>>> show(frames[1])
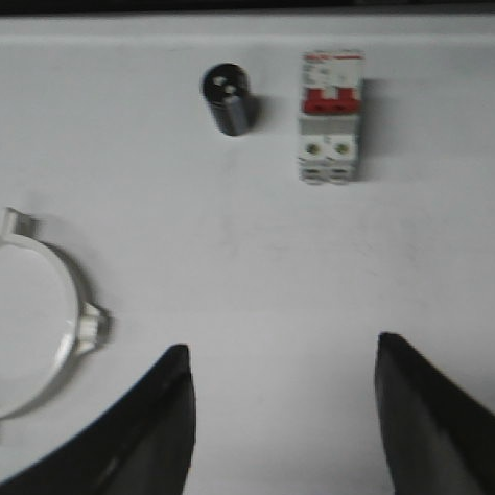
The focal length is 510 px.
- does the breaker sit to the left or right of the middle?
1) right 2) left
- 1)
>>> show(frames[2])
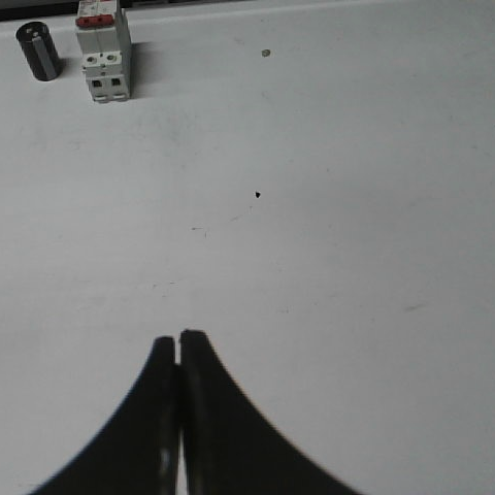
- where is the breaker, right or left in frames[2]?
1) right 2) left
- 2)
